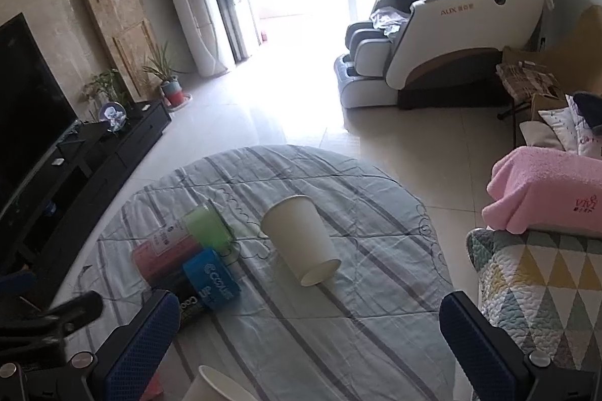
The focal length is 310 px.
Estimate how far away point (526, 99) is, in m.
1.089
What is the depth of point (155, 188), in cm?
51.3
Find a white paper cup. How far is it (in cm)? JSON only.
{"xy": [292, 223], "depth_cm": 34.2}
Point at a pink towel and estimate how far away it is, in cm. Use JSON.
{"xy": [547, 187], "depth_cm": 57.3}
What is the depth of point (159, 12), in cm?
205.2
